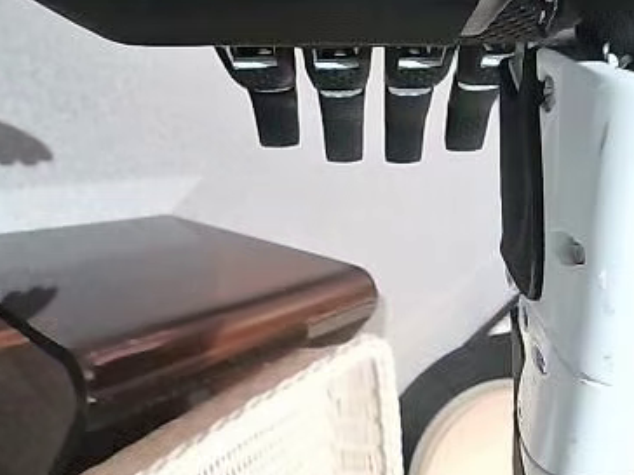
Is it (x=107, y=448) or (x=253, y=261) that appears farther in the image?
(x=253, y=261)

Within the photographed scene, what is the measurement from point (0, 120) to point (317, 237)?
46.4cm

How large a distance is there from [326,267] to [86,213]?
12.17 inches

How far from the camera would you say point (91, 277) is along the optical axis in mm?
489

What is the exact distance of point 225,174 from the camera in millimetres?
782

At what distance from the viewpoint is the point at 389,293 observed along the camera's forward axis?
1.060 meters

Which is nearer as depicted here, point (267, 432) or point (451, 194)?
point (267, 432)

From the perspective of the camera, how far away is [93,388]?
1.151 ft

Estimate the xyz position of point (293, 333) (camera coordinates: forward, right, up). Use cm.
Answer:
(47.0, -1.9, -7.7)

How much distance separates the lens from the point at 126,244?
23.28 inches

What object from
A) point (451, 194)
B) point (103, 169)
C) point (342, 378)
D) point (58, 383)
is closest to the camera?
point (58, 383)

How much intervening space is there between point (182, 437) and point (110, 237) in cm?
32.6

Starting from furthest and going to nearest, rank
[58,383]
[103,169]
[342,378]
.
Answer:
[103,169]
[342,378]
[58,383]

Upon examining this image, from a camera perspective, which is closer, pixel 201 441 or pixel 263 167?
pixel 201 441

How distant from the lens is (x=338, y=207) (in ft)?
3.069

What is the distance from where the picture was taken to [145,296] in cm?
44.9

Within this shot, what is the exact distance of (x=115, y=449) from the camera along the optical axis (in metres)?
0.366

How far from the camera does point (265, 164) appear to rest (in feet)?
2.698

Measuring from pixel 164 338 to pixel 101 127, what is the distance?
0.364 metres

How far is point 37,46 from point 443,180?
757 millimetres

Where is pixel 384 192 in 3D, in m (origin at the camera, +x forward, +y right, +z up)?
(1.006, 0.120, 0.082)

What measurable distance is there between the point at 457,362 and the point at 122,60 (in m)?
0.533

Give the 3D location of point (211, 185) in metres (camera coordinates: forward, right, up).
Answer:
(0.770, -0.140, 0.071)
